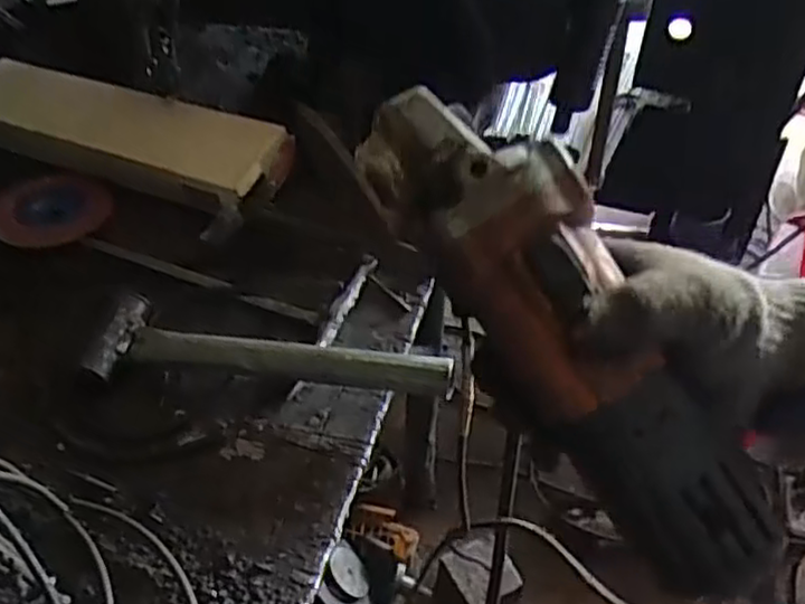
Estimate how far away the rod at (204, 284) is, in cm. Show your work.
Edge pixels: (88, 242), (316, 320)
True span ~ 17.3 cm
Apparent span = sqrt((316 - 88)**2 + (320 - 242)**2) = 241 px
Focal length ~ 770 px
Depth = focal length * true span / apparent span = 770 * 17.3 / 241 = 55.3 cm
